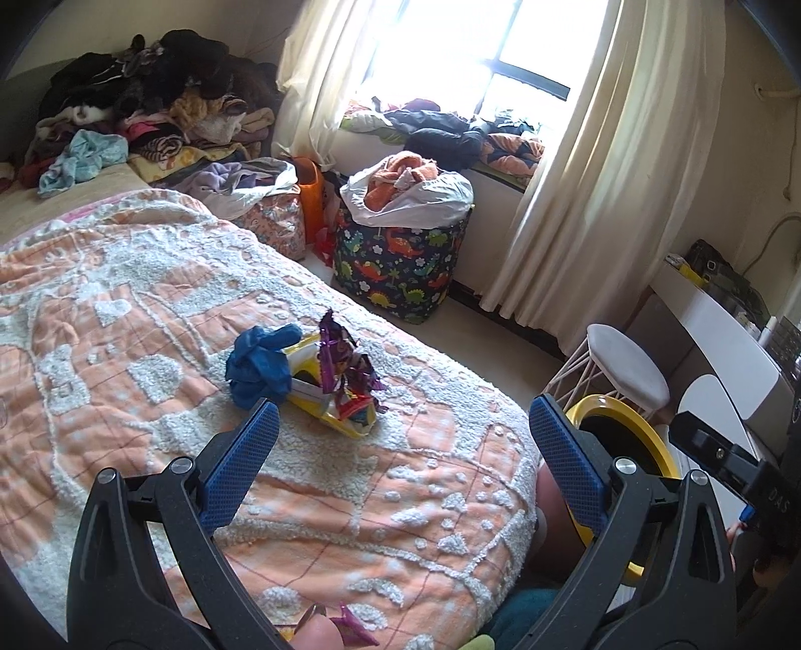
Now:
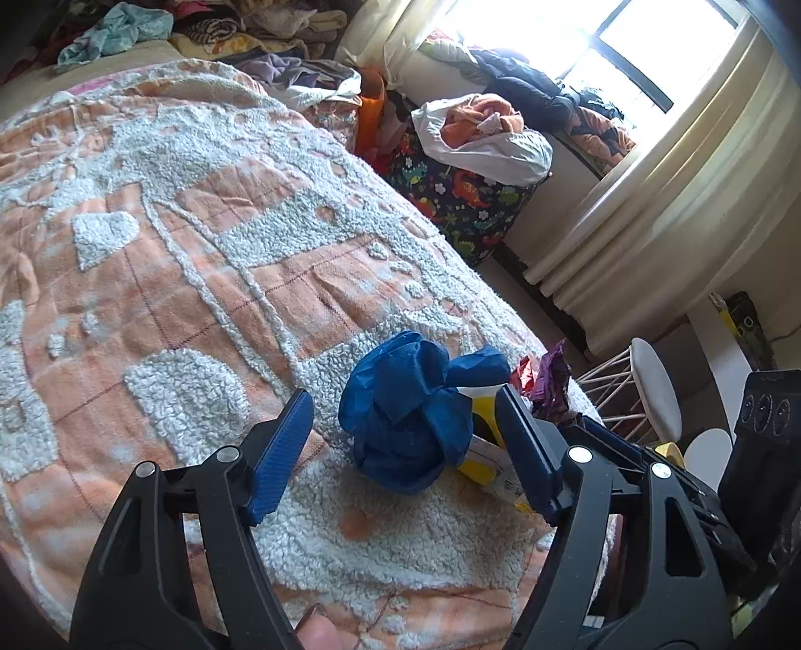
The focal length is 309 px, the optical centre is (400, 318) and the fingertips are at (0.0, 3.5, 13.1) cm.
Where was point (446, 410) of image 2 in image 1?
[264, 357]
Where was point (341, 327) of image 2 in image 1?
[232, 337]
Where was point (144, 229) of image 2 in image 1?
[134, 306]
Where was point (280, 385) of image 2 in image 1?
[199, 366]
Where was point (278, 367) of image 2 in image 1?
[198, 358]
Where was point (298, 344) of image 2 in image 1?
[209, 347]
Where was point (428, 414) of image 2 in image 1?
[252, 358]
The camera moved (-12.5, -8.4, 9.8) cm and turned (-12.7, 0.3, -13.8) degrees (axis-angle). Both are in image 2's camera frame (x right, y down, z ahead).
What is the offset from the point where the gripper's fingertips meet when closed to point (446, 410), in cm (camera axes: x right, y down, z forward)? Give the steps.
Match in image 1: (264, 357)
Lens distortion: too large to triangulate
Depth by eye ~ 12.1 cm
Right of the camera = (x - centre x) * depth / focal length = (446 - 400) * 12.1 / 309 = 1.8 cm
Down from the camera = (y - centre y) * depth / focal length = (410 - 318) * 12.1 / 309 = 3.6 cm
From the fingertips = (right, down, depth) - fingertips = (1.8, 3.6, 12.1) - (0.0, 3.5, 13.1) = (1.8, 0.1, -1.0) cm
Is that point where the fingertips would close? yes
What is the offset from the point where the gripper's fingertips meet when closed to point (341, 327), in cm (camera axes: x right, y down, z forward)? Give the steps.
Match in image 1: (232, 337)
Lens distortion: too large to triangulate
Depth by eye ~ 16.2 cm
Right of the camera = (x - centre x) * depth / focal length = (341 - 400) * 16.2 / 309 = -3.1 cm
Down from the camera = (y - centre y) * depth / focal length = (327 - 318) * 16.2 / 309 = 0.5 cm
From the fingertips = (right, down, depth) - fingertips = (-3.1, 0.5, 16.2) - (0.0, 3.5, 13.1) = (-3.1, -3.0, 3.1) cm
Is that point where the fingertips would close? no
